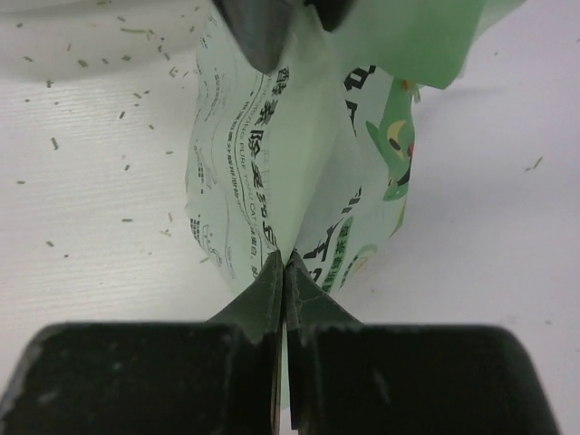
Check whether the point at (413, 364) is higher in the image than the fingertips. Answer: no
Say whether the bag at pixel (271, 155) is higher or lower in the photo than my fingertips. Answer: higher
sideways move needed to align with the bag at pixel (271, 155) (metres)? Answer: 0.005 meters left
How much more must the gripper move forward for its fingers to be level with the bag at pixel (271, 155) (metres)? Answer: 0.018 meters
